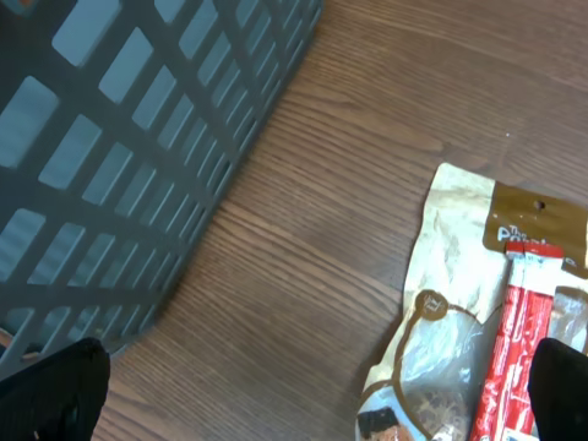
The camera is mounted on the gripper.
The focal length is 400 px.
1. Is the gap between the fingertips and the beige snack bag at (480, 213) smaller than 0.19 meters? (yes/no)
no
